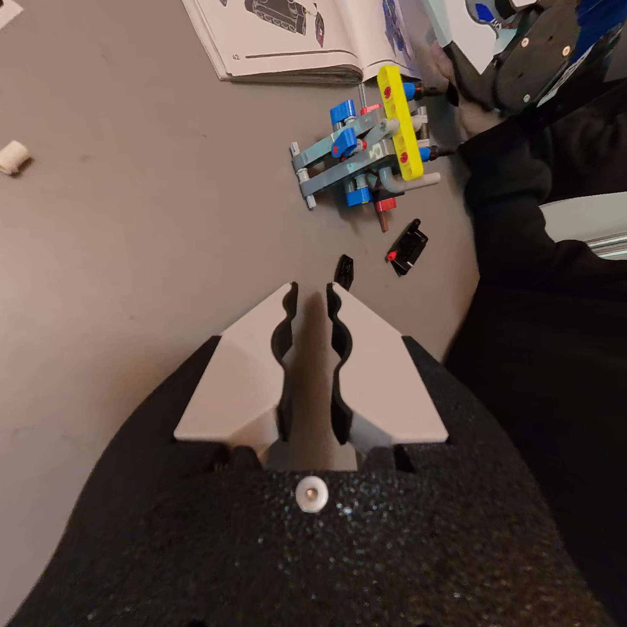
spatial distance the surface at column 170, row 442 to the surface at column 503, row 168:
403 millimeters.
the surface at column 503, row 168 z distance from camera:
305 millimeters.
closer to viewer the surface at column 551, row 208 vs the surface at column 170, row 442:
The surface at column 170, row 442.
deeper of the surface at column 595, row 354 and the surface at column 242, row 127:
The surface at column 595, row 354.
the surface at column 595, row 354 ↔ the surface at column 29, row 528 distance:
354 millimeters.
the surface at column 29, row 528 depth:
82 millimeters.
